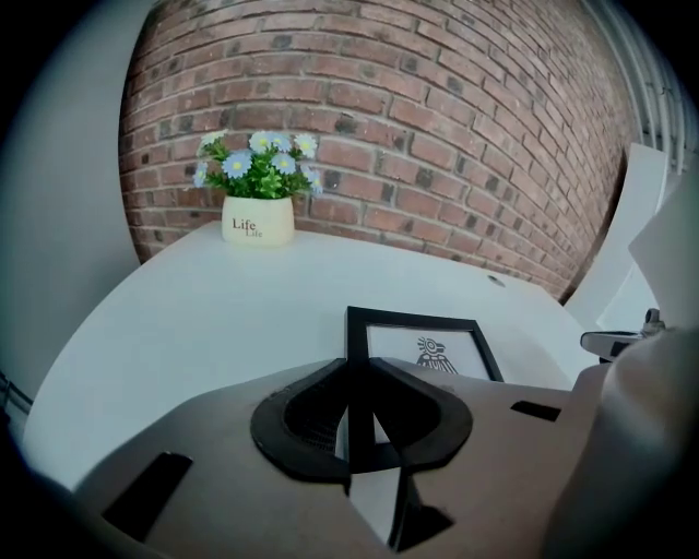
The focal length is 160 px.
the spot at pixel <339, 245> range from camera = 0.319 meters
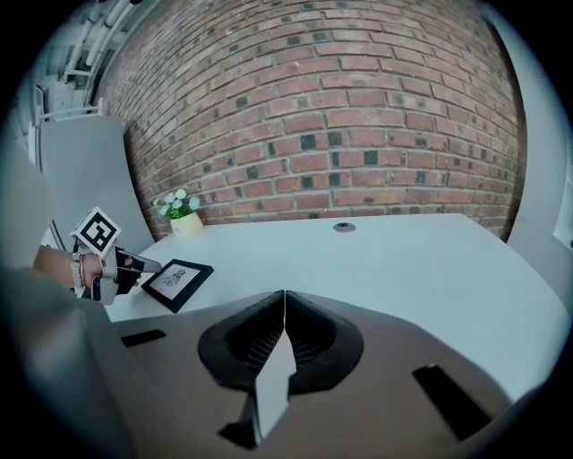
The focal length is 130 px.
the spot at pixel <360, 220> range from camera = 0.367 meters
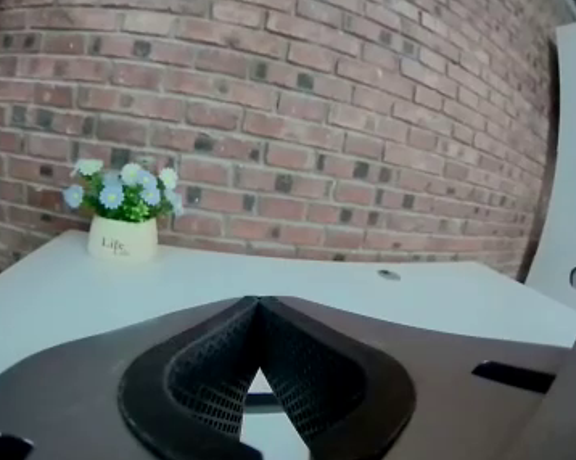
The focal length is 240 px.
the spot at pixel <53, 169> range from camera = 0.375 meters
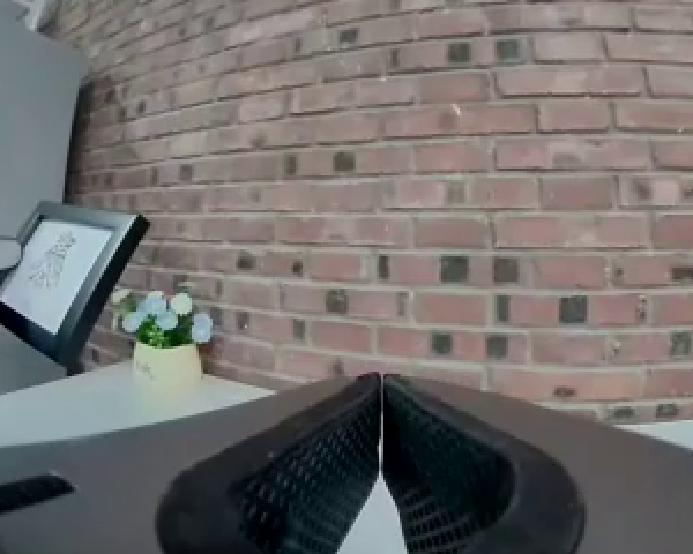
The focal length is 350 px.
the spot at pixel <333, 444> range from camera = 0.090 meters
